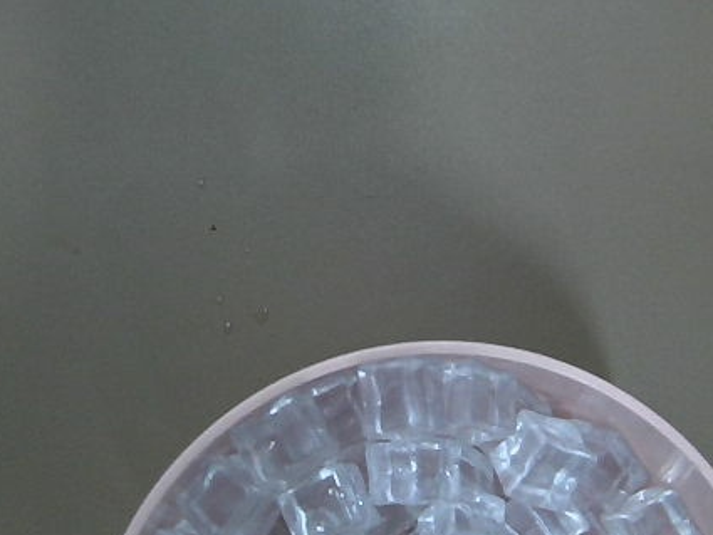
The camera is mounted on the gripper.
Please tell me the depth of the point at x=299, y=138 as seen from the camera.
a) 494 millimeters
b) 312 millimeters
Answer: b
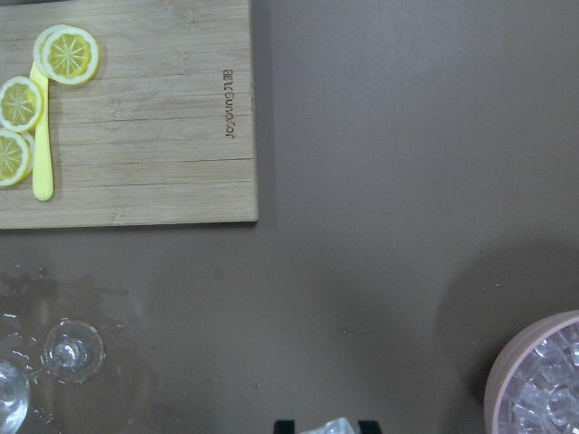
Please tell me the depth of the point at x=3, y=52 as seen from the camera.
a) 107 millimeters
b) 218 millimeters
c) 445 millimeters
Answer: c
